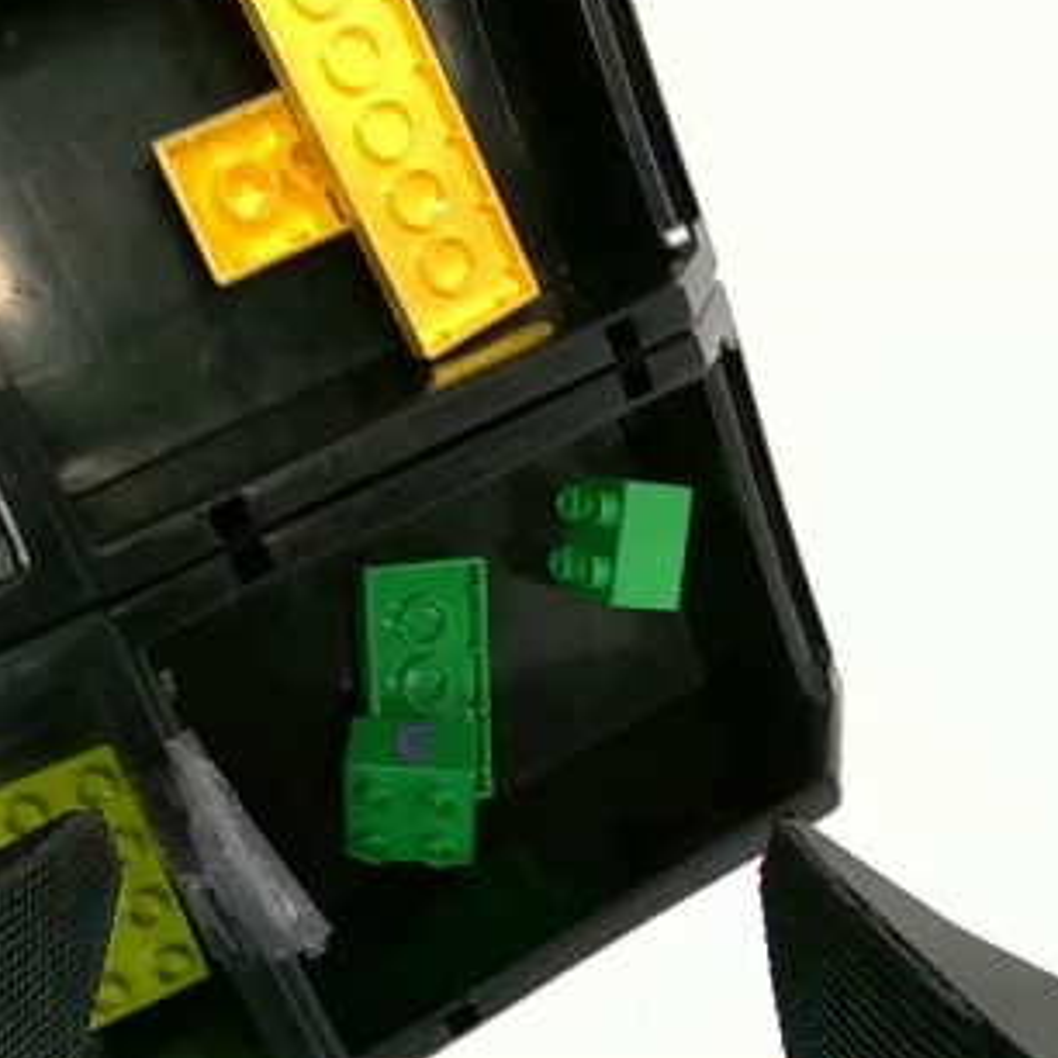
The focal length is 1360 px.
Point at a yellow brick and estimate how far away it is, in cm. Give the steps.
Pixel: (371, 133)
Edges: (319, 144), (448, 86)
Span in pixels = √((448 - 319)² + (144 - 86)²) = 141 px
Physical span ≈ 3.1 cm
Depth = focal length · physical span / span in pixels = 1360 · 3.1 / 141 = 29.9 cm
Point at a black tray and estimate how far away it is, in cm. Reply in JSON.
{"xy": [769, 617], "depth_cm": 35.3}
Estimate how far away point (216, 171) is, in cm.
28.7
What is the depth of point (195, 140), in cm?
28.4
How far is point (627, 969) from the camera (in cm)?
40.1
